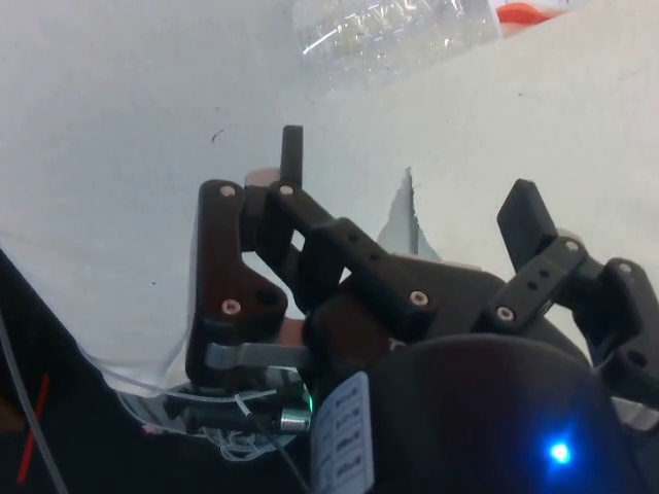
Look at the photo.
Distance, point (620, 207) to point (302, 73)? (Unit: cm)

Approx. 30.5 cm

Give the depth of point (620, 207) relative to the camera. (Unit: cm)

Approx. 54.7 cm

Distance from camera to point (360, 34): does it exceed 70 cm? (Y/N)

N

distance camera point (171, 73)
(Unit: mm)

Approx. 431 mm

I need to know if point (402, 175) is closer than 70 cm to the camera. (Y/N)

Y

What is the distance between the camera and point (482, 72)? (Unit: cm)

Approx. 43.7 cm

